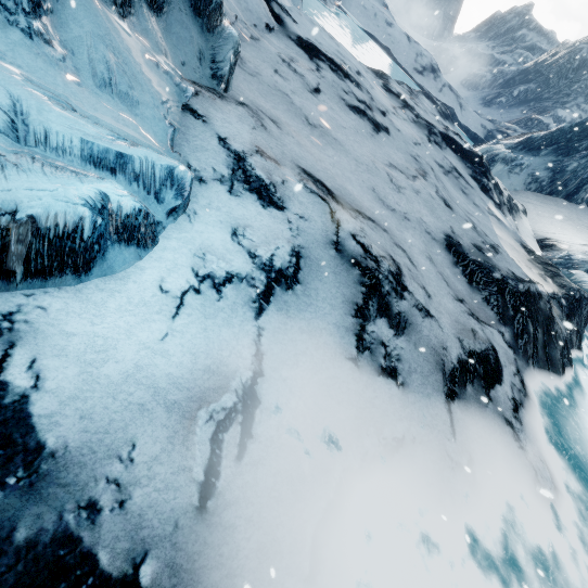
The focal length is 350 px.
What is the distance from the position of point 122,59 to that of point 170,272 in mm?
2994

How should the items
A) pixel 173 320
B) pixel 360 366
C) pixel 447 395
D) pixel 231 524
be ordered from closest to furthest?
1. pixel 231 524
2. pixel 173 320
3. pixel 360 366
4. pixel 447 395

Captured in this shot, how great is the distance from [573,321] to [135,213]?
15354 mm

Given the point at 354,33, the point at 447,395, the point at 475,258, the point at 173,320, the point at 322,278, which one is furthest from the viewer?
the point at 354,33

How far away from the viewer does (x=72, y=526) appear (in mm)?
2195

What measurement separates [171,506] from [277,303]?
2.44 meters

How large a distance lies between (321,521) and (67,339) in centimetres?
287

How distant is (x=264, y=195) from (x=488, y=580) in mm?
5897

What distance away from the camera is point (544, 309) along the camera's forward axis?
1045 cm

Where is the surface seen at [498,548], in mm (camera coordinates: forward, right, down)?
(4847, 2793, 3452)

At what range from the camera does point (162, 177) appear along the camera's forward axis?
394 cm

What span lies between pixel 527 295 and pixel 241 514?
32.4 ft

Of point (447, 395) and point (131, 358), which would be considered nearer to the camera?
point (131, 358)

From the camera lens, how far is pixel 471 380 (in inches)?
249

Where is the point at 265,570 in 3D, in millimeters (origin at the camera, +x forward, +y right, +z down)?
(2942, -228, 2228)

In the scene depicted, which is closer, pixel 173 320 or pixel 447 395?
pixel 173 320

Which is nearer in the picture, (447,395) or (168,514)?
(168,514)

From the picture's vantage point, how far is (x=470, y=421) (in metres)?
5.85

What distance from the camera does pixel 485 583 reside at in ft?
14.5

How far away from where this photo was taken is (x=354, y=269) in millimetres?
5758

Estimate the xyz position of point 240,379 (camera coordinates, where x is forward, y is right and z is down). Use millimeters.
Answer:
(3654, -550, 869)

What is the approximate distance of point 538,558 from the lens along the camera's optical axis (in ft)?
17.3

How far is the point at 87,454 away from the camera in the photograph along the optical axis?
246cm
